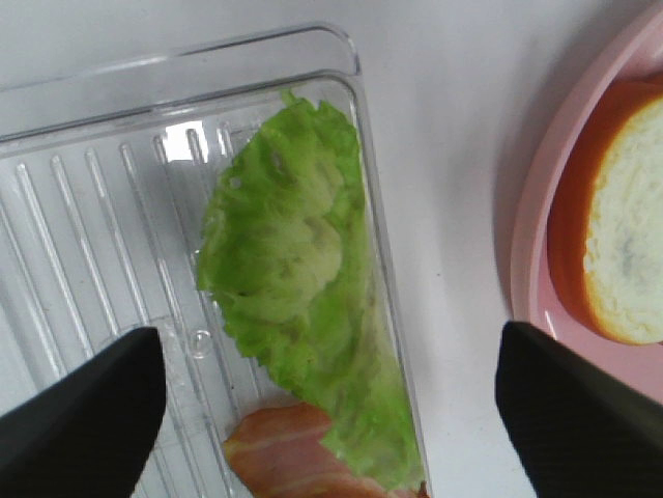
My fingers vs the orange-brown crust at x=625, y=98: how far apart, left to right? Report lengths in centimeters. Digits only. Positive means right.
10
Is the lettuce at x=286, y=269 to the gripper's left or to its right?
left
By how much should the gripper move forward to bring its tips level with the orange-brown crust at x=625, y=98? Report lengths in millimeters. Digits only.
72
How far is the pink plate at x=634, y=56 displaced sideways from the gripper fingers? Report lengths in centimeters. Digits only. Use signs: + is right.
10
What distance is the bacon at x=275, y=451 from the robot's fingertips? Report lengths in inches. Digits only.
4
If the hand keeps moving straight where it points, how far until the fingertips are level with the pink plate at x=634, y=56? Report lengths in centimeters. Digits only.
8
